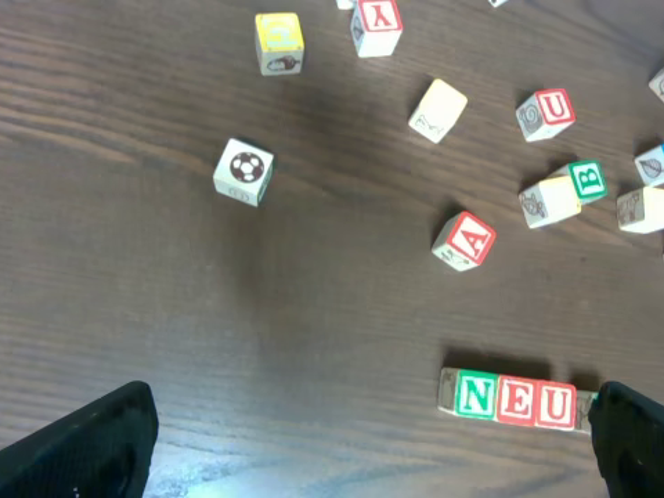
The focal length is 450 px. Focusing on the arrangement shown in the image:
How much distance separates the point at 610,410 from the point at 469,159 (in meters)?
0.300

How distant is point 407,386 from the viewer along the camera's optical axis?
0.312 meters

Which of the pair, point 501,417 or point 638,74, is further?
point 638,74

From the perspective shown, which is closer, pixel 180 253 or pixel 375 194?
pixel 180 253

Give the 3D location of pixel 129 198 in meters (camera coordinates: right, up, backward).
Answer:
(-0.134, 0.034, -0.311)

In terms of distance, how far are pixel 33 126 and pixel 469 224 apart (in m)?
0.300

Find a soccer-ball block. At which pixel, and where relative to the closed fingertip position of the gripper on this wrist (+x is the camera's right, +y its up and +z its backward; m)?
(244, 169), offset (-0.063, 0.085, -0.199)

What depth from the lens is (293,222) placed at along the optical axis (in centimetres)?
32.4

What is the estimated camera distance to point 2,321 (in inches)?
11.20

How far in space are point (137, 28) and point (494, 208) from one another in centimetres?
30.0

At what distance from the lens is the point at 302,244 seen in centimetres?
32.2

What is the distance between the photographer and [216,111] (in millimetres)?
332

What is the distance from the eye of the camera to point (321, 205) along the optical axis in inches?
12.97

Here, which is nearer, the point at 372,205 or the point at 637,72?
the point at 372,205

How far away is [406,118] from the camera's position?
355mm

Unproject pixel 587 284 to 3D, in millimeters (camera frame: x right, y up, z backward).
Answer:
(210, -29, -351)

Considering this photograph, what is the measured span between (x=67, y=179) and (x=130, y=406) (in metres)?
0.265

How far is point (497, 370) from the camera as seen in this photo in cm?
32.4
